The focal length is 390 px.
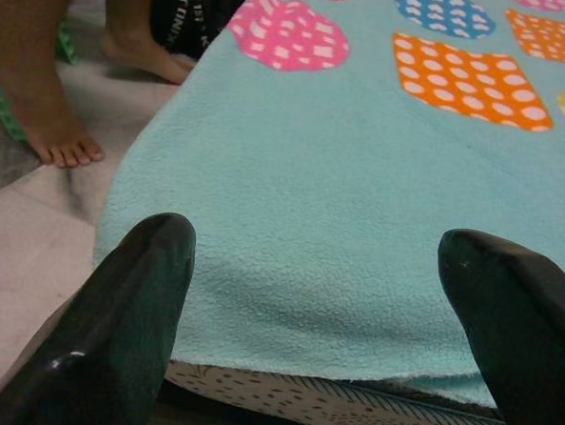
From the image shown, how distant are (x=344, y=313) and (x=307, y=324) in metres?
0.020

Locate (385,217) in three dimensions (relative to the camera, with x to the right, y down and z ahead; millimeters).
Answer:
(62, 3, 231)

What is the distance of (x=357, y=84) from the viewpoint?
0.325 m

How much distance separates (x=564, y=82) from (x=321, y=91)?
28.9cm

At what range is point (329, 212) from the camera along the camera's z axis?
226 millimetres

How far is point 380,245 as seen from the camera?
0.217 m

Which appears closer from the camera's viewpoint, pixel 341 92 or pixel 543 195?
pixel 543 195

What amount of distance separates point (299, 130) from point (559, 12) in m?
0.544

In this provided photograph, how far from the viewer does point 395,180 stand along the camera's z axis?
0.831ft

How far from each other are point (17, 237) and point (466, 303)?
30.74 inches

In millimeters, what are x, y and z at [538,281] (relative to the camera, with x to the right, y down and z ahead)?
(45, 12, 66)

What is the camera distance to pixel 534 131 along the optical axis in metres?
0.324

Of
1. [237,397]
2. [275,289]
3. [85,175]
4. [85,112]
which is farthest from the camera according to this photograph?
[85,112]

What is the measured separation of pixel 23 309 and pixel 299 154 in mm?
574

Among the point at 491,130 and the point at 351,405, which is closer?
the point at 351,405

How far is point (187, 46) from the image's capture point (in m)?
1.007

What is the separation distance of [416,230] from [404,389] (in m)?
0.093

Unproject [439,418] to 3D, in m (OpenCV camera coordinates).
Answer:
(0.095, 0.125, 0.230)

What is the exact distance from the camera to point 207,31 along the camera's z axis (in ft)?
3.174

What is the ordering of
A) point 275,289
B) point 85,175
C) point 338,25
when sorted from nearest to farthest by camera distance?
point 275,289 → point 338,25 → point 85,175

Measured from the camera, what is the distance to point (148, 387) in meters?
0.073

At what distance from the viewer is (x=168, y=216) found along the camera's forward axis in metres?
0.096

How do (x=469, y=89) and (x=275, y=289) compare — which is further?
(x=469, y=89)
